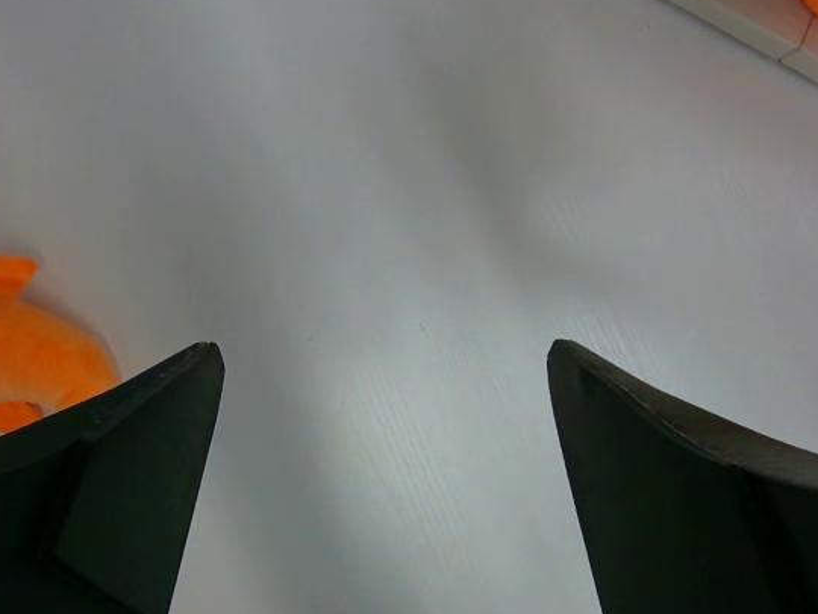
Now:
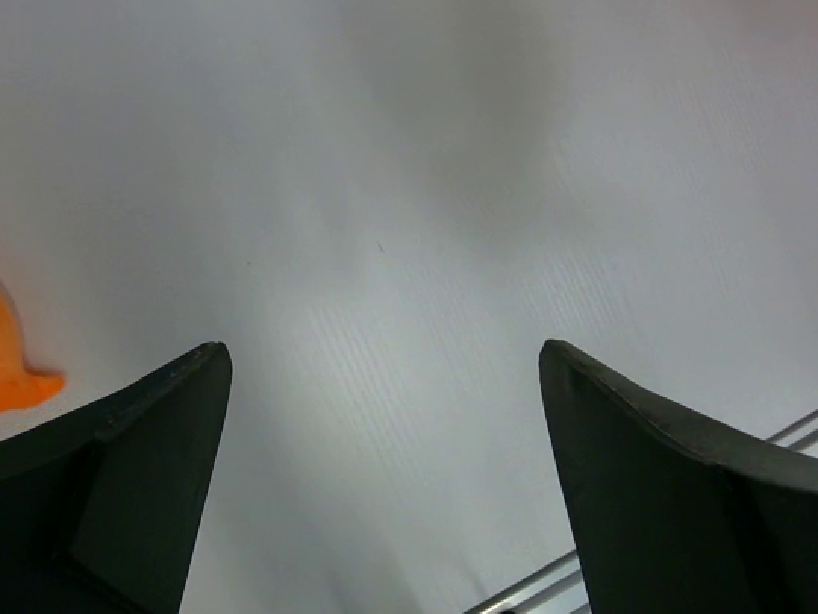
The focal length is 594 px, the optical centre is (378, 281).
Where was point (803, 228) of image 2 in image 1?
[815, 317]
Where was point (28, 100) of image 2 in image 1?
[142, 204]
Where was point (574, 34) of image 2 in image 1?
[589, 148]
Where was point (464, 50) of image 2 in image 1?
[493, 163]
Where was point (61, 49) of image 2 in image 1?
[170, 164]
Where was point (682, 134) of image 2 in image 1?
[691, 232]
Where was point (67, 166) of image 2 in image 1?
[168, 255]
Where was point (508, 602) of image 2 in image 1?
out of view
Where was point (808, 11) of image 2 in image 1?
[801, 127]
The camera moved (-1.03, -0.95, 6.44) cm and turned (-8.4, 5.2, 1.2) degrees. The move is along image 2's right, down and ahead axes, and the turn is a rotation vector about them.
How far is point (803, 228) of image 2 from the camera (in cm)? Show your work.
In image 1: (815, 317)
Lens distortion: small
Corrected for the turn = (815, 317) rotated by (8.4, -5.2, -1.2) degrees = (738, 222)
Parallax in x = 738 - 803 = -65 px
Pixels from centre = 738 - 378 = 360 px
Depth = (focal length · move right - pixels from centre · move ahead) / parallax = (594 · (-1.03) - 360 · 6.44) / (-65) = (-611.82 - 2318.4) / (-65) = -2930.22 / (-65) = 45.1 cm
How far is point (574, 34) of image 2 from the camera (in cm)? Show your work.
In image 1: (589, 148)
Lens distortion: small
Corrected for the turn = (589, 148) rotated by (8.4, -5.2, -1.2) degrees = (534, 54)
Parallax in x = 534 - 574 = -40 px
Pixels from centre = 534 - 378 = 156 px
Depth = (focal length · move right - pixels from centre · move ahead) / parallax = (594 · (-1.03) - 156 · 6.44) / (-40) = (-611.82 - 1004.64) / (-40) = -1616.46 / (-40) = 40.4 cm
